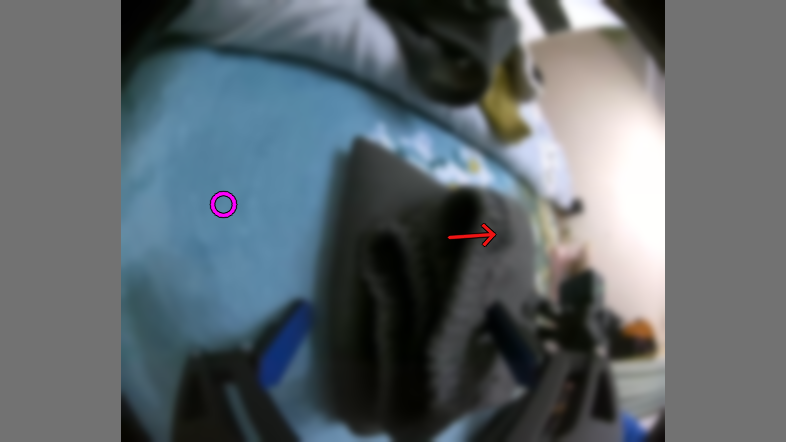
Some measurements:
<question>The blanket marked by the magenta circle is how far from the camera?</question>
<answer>Roughly 8.7 cm.</answer>
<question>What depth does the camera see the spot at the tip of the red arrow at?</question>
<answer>Approximately 9.3 cm.</answer>
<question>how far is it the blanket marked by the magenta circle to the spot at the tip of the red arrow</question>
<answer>Approximately 14.5 cm.</answer>
